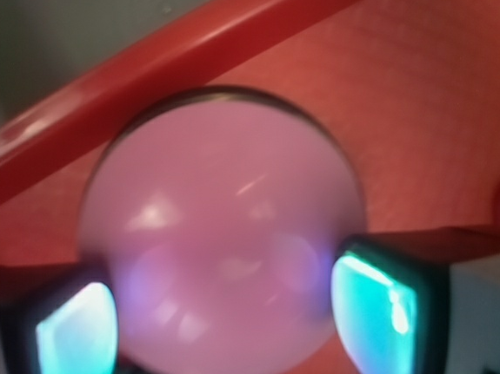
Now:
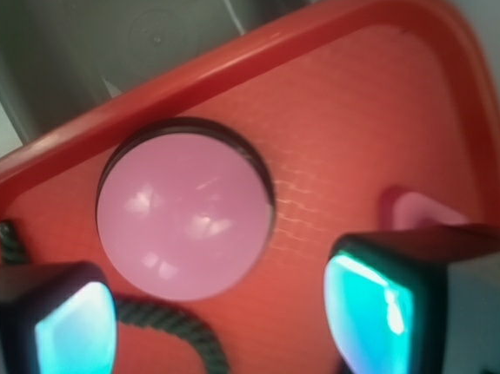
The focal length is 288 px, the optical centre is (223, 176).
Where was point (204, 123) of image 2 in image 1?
[241, 92]
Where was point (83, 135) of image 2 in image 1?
[55, 123]
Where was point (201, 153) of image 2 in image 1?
[243, 132]
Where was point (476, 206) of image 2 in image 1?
out of view
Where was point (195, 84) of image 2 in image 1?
[223, 31]
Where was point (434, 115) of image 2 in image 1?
out of view
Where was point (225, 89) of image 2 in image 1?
[267, 44]
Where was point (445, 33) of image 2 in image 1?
out of view
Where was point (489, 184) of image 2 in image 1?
out of view
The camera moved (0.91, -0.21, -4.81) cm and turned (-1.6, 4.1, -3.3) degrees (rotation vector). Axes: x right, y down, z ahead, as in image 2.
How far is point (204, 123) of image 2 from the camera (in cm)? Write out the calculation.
Same point in image 1: (241, 92)
Lens distortion: small
With the camera's turn undone = (241, 92) rotated by (1.6, -4.1, 3.3) degrees = (226, 84)
Disparity in y = 84 − 123 = -39 px
Pixels from centre = 84 − 176 = -92 px
Depth = (focal length × move down − pixels from centre × move ahead) / disparity = (288 × (-0.21) − (-92) × (-4.81)) / (-39) = (-60.48 − 442.52) / (-39) = -503 / (-39) = 12.9 cm
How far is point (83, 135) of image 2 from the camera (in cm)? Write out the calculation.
Same point in image 1: (55, 123)
Lens distortion: small
With the camera's turn undone = (55, 123) rotated by (1.6, -4.1, 3.3) degrees = (29, 101)
Disparity in x = 29 − 83 = -54 px
Pixels from centre = 29 − 223 = -194 px
Depth = (focal length × move right − pixels from centre × move ahead) / disparity = (288 × 0.91 − (-194) × (-4.81)) / (-54) = (262.08 − 933.14) / (-54) = -671.06 / (-54) = 12.4 cm
